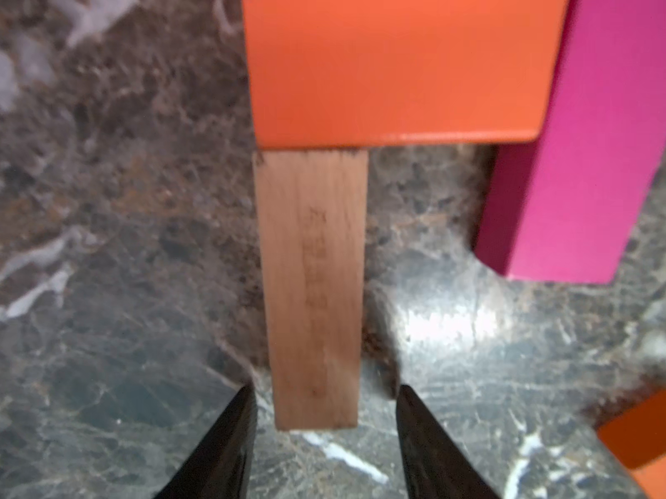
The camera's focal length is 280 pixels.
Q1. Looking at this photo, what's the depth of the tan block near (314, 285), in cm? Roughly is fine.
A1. 7 centimetres

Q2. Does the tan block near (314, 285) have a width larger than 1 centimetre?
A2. yes

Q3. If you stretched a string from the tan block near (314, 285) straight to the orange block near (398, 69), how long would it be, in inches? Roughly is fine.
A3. 2 inches

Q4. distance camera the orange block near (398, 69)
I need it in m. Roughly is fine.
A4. 0.05 metres

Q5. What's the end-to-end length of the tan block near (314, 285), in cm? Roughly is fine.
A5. 7 centimetres

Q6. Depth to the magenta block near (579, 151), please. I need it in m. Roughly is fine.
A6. 0.06 metres

